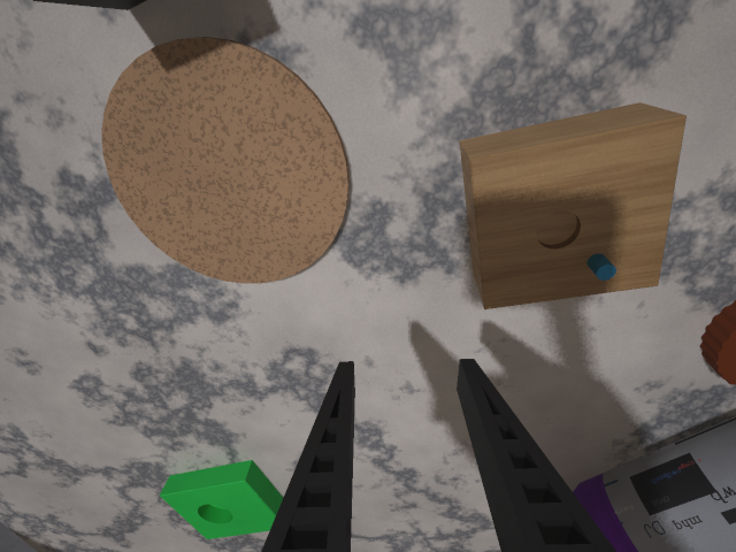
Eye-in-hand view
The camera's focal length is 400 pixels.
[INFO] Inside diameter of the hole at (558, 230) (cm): 1.4 cm
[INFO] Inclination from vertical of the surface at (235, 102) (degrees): 90°
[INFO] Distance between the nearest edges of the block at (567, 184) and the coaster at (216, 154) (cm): 4.3 cm
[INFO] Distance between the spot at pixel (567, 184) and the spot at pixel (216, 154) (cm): 12.7 cm
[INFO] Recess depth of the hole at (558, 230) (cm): 0.3 cm
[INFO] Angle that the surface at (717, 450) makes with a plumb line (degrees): 11°
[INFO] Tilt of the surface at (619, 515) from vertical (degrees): 14°
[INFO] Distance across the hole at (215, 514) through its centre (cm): 2.4 cm
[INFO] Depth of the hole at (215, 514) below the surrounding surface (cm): 1.0 cm
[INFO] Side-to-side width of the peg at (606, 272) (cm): 0.6 cm
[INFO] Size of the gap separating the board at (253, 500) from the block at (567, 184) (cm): 19.2 cm
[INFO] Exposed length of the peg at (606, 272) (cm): 0.8 cm
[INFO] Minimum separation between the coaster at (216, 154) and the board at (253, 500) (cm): 14.2 cm
